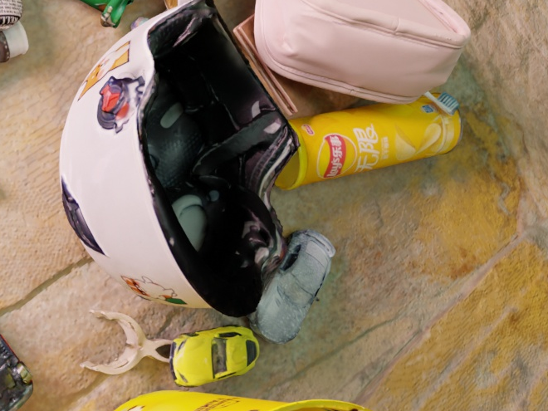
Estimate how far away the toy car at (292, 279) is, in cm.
75.6
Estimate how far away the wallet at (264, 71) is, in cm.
76.1
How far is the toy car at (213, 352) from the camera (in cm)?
70.6
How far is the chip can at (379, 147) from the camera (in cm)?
79.6
